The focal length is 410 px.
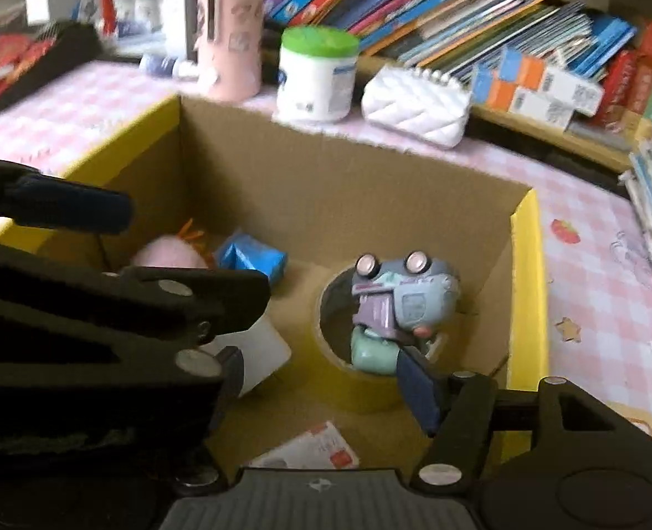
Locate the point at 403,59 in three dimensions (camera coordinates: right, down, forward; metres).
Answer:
(0.115, -0.300, 0.550)

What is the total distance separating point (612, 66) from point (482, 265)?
17.93 inches

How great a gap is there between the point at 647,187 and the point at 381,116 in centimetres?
33.3

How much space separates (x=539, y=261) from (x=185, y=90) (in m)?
0.52

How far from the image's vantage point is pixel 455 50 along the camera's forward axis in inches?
20.08

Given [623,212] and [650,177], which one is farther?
[623,212]

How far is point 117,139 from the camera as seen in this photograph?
0.21 meters

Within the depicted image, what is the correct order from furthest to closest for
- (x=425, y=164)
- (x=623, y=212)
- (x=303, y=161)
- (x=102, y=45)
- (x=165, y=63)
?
1. (x=102, y=45)
2. (x=165, y=63)
3. (x=623, y=212)
4. (x=303, y=161)
5. (x=425, y=164)

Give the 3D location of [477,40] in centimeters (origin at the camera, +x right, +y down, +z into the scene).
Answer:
(21.3, -31.1, 49.0)

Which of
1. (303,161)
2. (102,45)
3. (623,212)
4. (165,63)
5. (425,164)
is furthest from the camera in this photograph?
(102,45)

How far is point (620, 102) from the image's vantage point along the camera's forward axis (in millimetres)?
485

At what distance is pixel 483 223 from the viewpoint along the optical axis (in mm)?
242

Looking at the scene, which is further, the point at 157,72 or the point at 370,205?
the point at 157,72

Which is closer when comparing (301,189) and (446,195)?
(446,195)

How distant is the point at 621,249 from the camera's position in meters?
0.39

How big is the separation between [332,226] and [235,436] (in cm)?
15.0

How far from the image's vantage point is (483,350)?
21.7cm

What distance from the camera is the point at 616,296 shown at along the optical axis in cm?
33.5

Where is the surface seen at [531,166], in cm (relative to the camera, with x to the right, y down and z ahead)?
(26.7, -12.7, 48.1)

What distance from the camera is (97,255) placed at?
0.23 meters

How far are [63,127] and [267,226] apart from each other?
357 millimetres

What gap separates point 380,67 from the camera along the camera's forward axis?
525 mm

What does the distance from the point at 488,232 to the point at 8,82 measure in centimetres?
68.3
